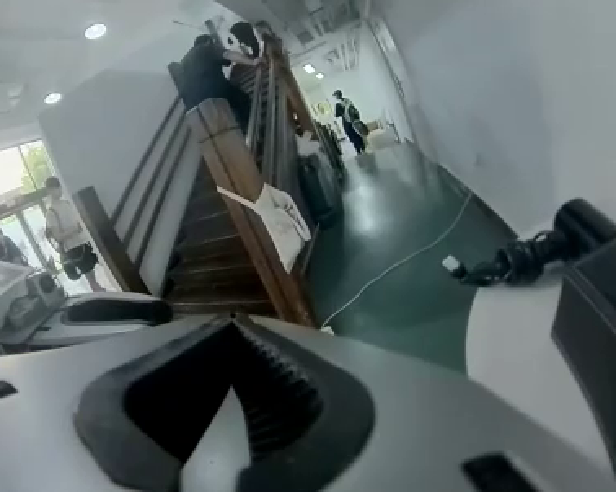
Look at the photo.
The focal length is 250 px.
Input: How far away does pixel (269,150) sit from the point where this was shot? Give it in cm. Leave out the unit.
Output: 147.0
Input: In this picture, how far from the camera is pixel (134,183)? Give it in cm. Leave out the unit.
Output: 183.5
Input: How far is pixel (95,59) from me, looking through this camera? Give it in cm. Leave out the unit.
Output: 311.5
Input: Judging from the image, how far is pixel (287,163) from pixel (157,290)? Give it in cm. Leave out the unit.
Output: 160.2
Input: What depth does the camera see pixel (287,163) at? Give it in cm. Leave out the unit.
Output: 193.3
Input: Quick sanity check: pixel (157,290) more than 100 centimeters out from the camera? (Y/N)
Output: Y
